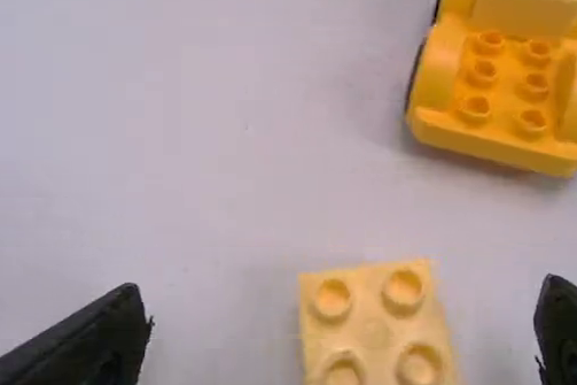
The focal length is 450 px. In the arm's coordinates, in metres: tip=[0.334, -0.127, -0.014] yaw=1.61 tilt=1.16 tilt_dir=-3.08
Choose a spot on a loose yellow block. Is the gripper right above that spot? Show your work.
Loose yellow block: pixel (380, 337)
Spot straight below the gripper: (342, 314)
Error right in the picture ~ 0.008 m
Error up in the picture ~ -0.004 m
Picture right, in the arm's axes = (cos(yaw), sin(yaw)) = (cos(1.61), sin(1.61)) = (-0.039, 0.999)
Picture up, in the arm's axes = (-sin(yaw), cos(yaw)) = (-0.999, -0.039)
Move = error right * picture right + error up * picture up = 0.008 * (-0.039, 0.999) + (-0.004) * (-0.999, -0.039) = (0.004, 0.008) m
Goal = tip + move = (0.334, -0.127) + (0.004, 0.008) = (0.338, -0.119) m
Distance to move = sqrt(0.004**2 + 0.008**2) = 0.009 m
Lined up (within 0.02 m)? 0.009 < 0.02, so yes
